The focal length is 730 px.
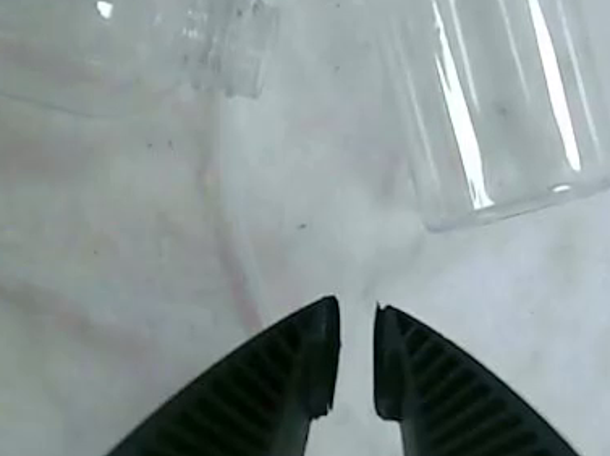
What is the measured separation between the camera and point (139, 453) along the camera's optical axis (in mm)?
97

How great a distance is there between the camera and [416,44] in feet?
0.577

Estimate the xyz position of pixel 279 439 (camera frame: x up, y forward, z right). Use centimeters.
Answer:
(-3.0, 10.3, -0.4)

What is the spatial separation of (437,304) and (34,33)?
0.113 metres

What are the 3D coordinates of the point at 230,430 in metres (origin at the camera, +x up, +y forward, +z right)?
(-0.028, 0.102, -0.010)

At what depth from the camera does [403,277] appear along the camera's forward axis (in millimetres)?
172

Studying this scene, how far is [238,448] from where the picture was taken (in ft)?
0.321

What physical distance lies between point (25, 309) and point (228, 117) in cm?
6.3

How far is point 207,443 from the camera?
9.9 cm

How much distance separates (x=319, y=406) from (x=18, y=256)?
0.283ft

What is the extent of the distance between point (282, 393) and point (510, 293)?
7.9 cm

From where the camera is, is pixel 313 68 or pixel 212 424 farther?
pixel 313 68

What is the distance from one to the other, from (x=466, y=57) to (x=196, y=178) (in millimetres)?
71

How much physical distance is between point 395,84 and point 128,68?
6.3 centimetres

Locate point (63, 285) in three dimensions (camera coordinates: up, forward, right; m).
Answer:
(-0.013, 0.174, -0.054)

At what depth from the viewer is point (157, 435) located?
10.1cm

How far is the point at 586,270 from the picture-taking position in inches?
6.69

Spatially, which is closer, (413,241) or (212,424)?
(212,424)

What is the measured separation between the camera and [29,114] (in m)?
0.178

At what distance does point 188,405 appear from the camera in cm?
10.7
